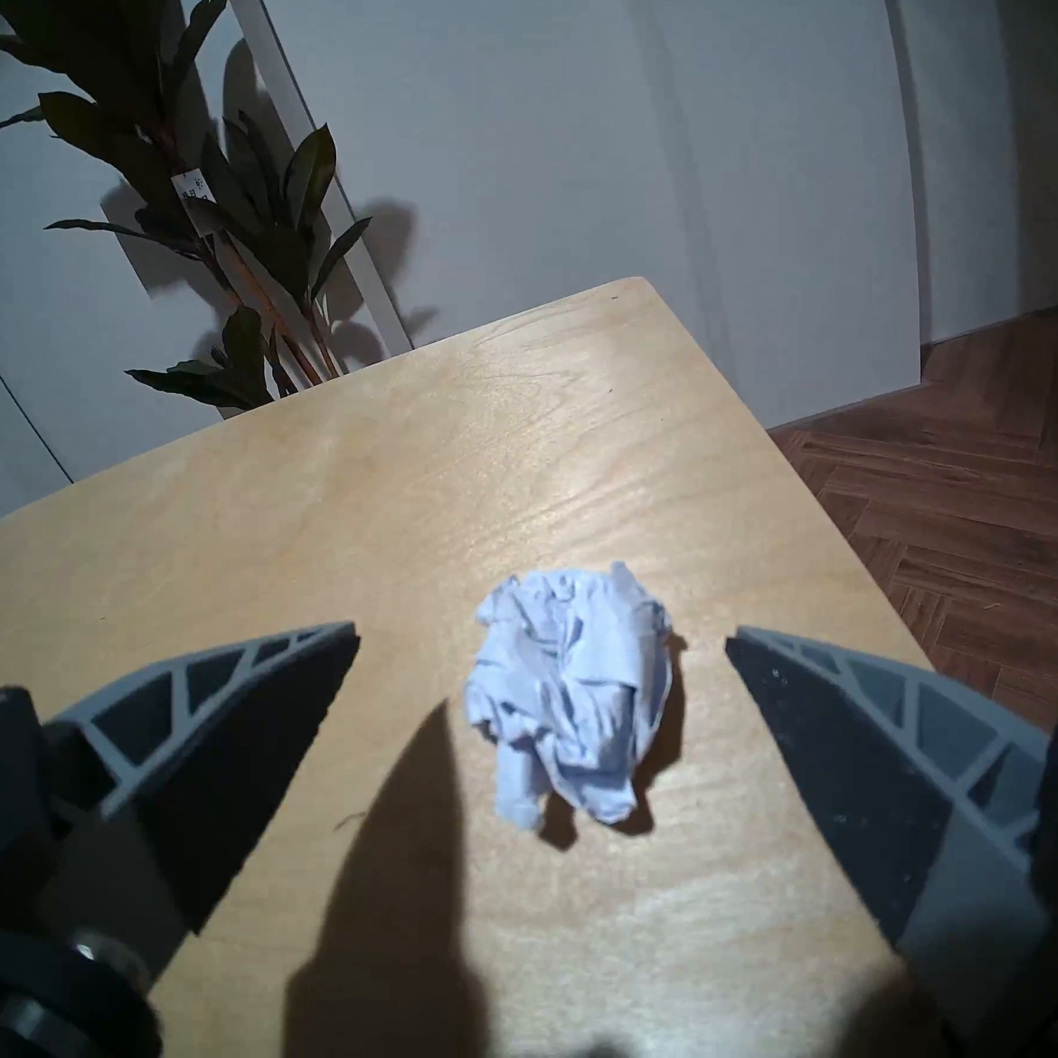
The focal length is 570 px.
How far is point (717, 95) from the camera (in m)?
1.11
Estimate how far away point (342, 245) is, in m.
1.18
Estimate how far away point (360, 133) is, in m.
1.29
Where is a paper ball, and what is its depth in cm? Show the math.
Location: (569, 686)
Opposite edges: (465, 705), (669, 690)
Size in the image = sqrt((669 - 465)**2 + (705 - 690)**2) = 205 px
True size ~ 3.8 cm
Depth = focal length * true size / size in the image = 570 * 3.8 / 205 = 10.6 cm
